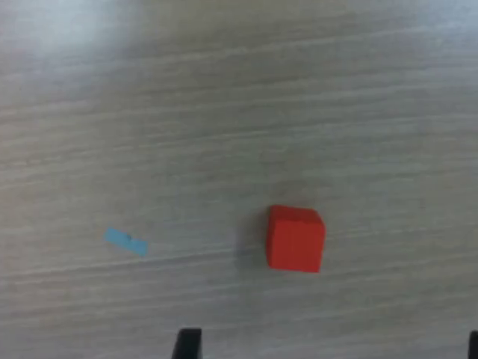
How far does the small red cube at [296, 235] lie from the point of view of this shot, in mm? About 220 millimetres.
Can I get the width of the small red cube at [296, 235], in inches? 1.1 inches or so.
